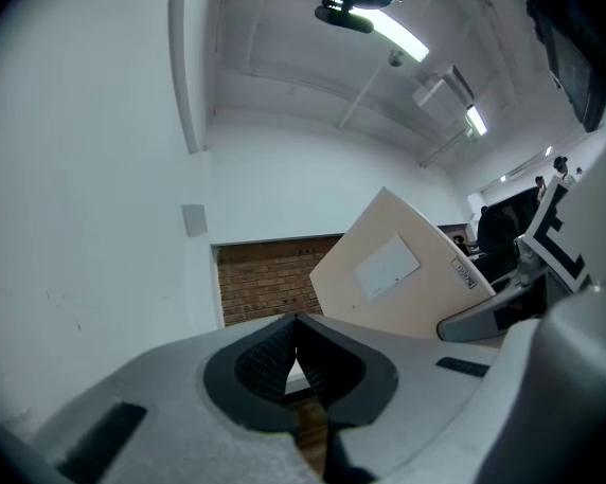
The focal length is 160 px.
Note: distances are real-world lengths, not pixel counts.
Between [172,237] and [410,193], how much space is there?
3.027 metres

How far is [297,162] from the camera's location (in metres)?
1.576

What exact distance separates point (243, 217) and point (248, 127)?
44.87 inches

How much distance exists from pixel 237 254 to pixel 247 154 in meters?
0.979

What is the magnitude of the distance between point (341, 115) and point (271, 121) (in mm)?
1048

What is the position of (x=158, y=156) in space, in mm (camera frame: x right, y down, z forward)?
(-663, -395, 518)

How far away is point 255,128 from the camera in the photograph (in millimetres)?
1524

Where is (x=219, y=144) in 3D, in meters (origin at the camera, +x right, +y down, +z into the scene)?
(-0.813, -0.964, 1.306)

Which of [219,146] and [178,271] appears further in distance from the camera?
[219,146]

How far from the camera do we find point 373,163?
2117 mm

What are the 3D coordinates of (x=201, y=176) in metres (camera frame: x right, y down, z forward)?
(-0.725, -0.473, 0.975)

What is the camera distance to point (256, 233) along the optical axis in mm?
1210

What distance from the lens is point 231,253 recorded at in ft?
4.057

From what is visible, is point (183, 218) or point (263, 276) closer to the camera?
point (183, 218)

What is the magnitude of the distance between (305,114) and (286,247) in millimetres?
1837

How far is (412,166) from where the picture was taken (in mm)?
2699

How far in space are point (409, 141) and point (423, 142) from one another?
401mm

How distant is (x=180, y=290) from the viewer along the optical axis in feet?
2.481

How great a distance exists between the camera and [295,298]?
4.342ft

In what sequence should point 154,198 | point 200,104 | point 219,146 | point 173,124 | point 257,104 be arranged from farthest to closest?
1. point 257,104
2. point 219,146
3. point 200,104
4. point 173,124
5. point 154,198

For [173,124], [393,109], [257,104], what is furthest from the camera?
[393,109]

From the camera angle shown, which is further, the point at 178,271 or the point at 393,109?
the point at 393,109

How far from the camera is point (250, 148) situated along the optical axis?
4.654ft
